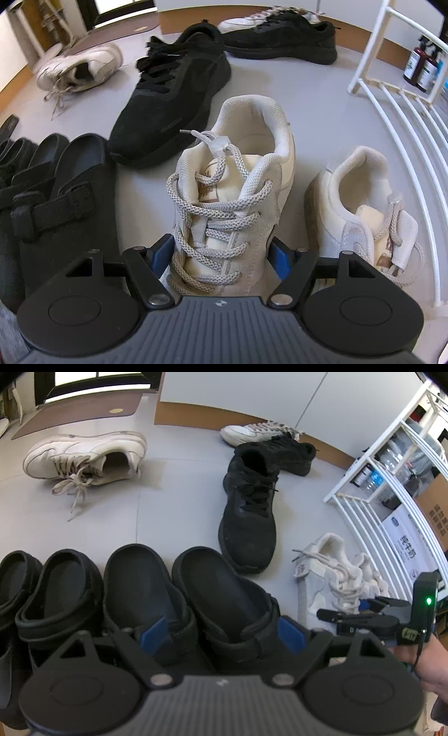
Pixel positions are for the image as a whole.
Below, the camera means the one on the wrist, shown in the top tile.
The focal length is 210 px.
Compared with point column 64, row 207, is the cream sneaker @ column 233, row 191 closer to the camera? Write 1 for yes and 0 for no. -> 1
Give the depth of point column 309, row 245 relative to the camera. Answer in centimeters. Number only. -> 19.1
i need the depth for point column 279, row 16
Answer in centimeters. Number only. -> 32.8
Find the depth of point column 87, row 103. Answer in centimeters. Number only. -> 36.2
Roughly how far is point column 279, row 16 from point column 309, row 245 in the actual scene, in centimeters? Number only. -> 45.4
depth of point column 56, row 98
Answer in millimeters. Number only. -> 410
